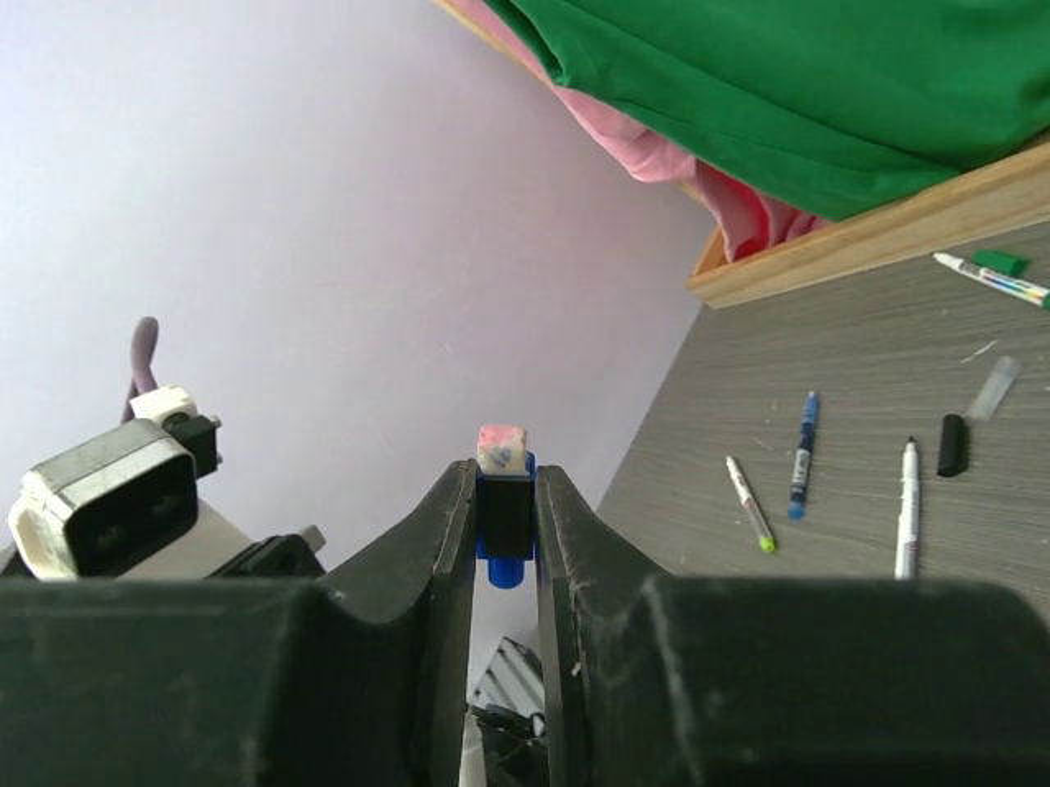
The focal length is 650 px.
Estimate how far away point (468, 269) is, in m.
0.81
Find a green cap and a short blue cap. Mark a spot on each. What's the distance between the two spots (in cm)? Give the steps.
Green cap: at (998, 258), depth ≈ 43.8 cm
Short blue cap: at (504, 528), depth ≈ 13.3 cm
Offset across the image ≈ 35.7 cm
Depth offset = 43.8 - 13.3 = 30.5 cm
Straight-line distance = sqrt(offset across the image^2 + depth offset^2) = sqrt(35.7^2 + 30.5^2) = 47.0 cm
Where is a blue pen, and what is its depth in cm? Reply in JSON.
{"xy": [803, 451], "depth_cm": 51.3}
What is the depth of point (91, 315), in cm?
70.2
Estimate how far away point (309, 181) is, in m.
0.76
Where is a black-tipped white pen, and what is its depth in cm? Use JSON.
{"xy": [904, 510], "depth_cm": 39.9}
